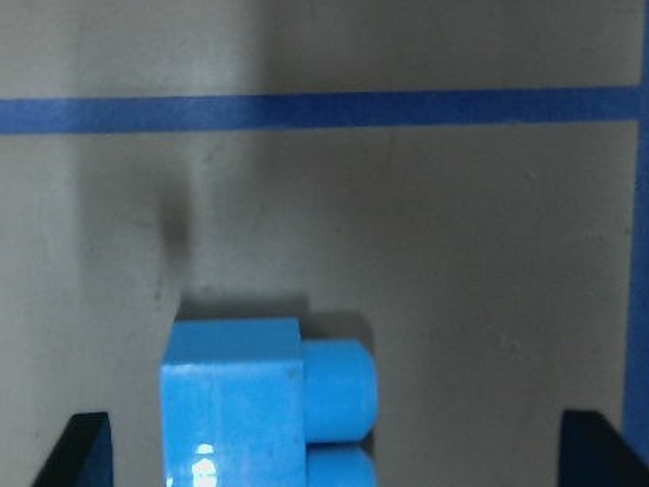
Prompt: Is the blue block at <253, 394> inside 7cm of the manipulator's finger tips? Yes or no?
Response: Yes

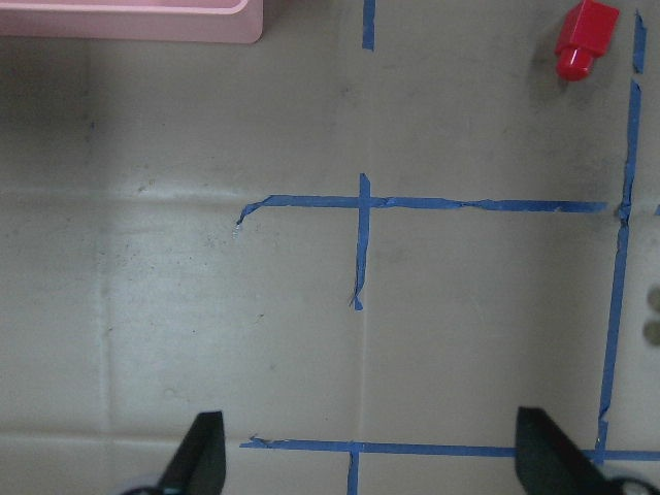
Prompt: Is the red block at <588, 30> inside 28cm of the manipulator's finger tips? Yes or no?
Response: No

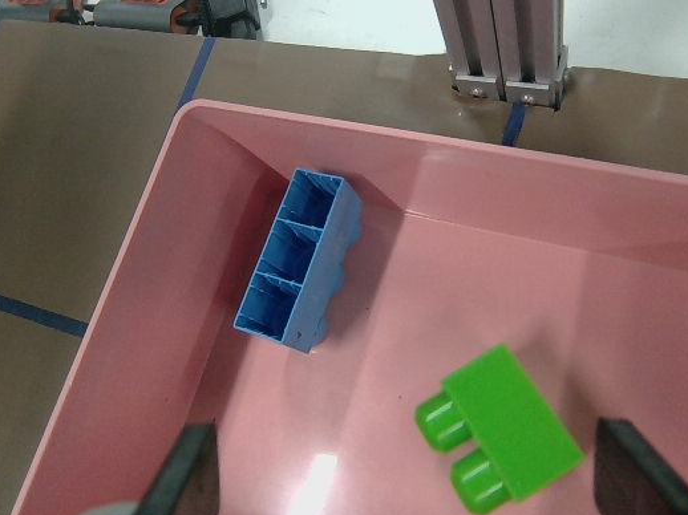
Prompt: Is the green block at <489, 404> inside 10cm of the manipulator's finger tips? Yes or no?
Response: No

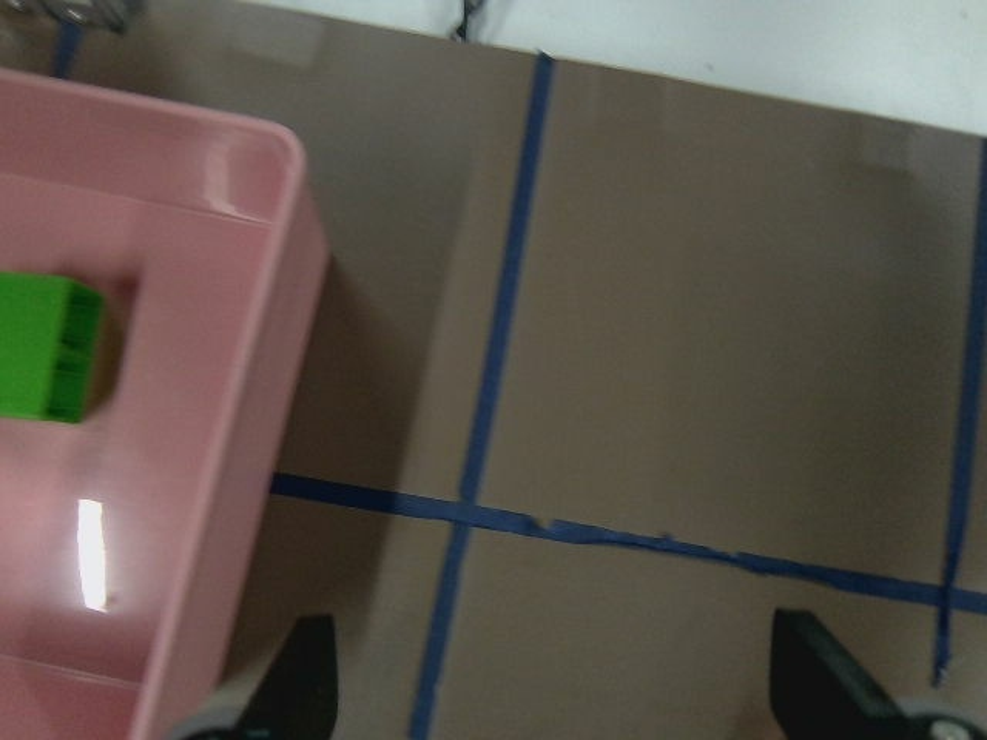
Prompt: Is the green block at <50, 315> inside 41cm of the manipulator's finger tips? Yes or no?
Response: Yes

